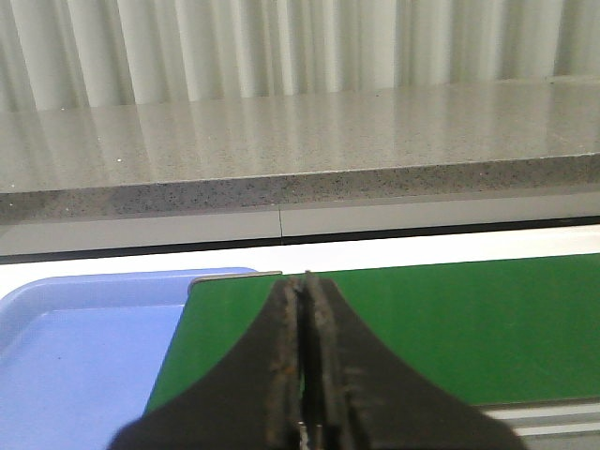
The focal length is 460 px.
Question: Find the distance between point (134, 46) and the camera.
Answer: 37.4 inches

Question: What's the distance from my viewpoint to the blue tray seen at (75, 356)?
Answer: 15.3 inches

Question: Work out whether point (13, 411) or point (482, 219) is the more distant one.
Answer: Point (482, 219)

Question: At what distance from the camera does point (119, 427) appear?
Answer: 12.6 inches

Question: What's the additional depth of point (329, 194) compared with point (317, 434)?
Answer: 17.8 inches

